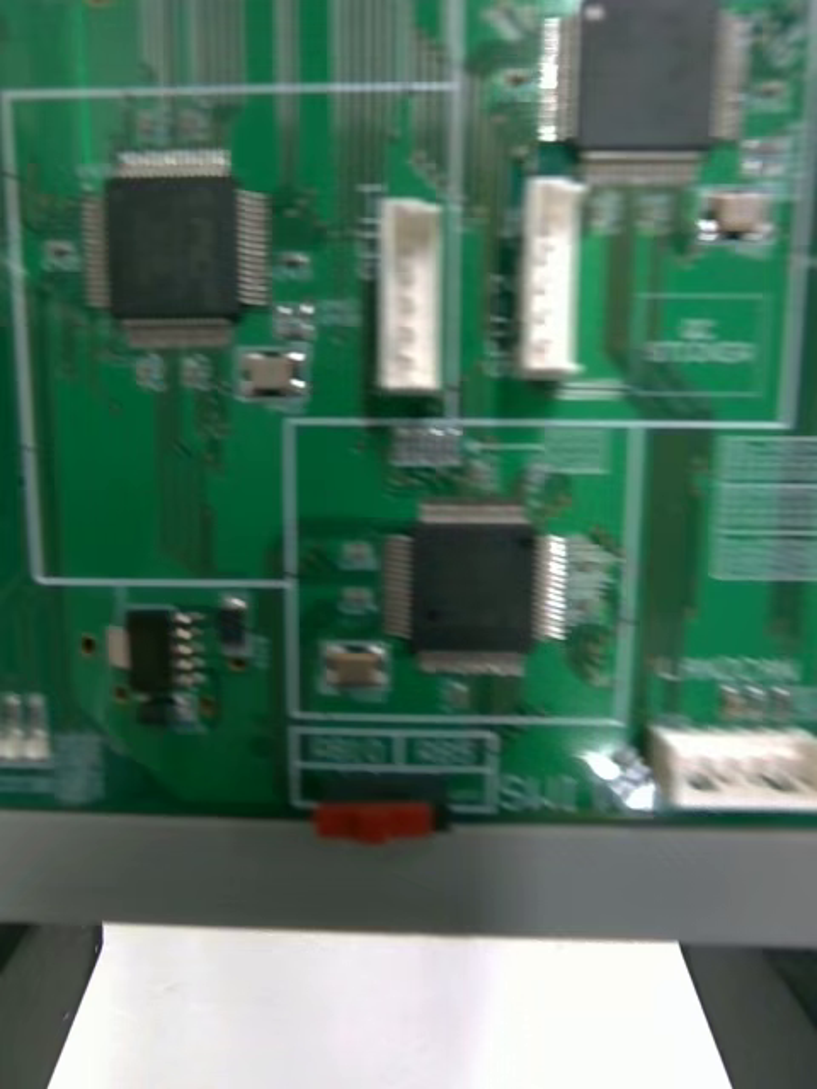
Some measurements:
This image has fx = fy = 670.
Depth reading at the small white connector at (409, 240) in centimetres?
4.7
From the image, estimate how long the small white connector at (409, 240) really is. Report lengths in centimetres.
1.3
